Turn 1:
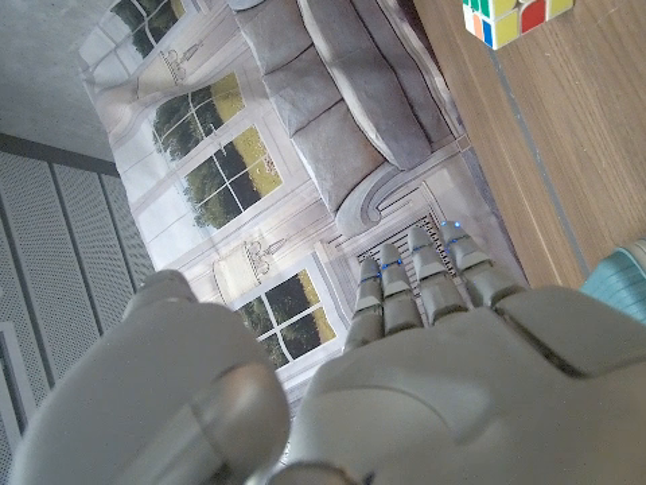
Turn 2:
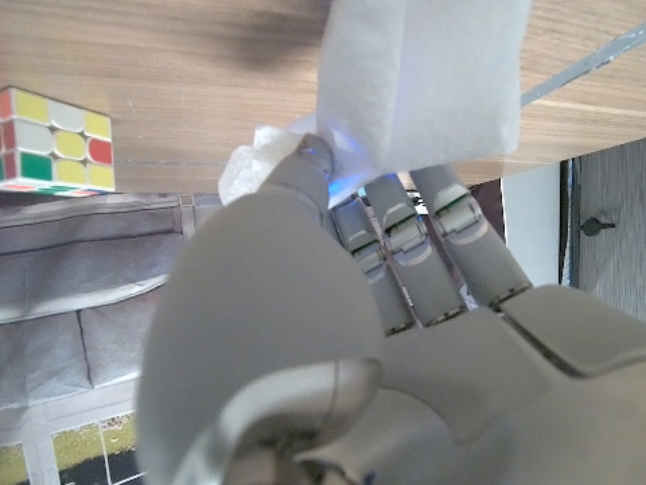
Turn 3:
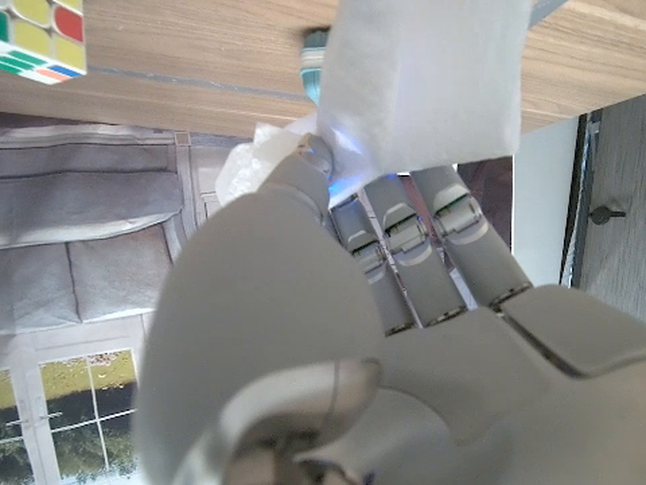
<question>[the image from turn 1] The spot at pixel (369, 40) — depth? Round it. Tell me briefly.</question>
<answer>About 71cm.</answer>
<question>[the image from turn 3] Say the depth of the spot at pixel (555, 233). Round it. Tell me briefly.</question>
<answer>Maybe 165cm.</answer>
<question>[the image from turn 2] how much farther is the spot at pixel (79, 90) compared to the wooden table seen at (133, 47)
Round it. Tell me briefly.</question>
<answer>By about 5cm.</answer>
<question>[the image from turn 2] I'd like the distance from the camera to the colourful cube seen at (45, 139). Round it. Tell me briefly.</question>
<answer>Approximately 24cm.</answer>
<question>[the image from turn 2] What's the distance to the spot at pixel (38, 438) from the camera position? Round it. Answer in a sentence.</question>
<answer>It's about 62cm away.</answer>
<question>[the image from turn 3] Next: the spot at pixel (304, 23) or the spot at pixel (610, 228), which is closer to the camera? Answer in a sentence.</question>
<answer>The closer one is the spot at pixel (304, 23).</answer>
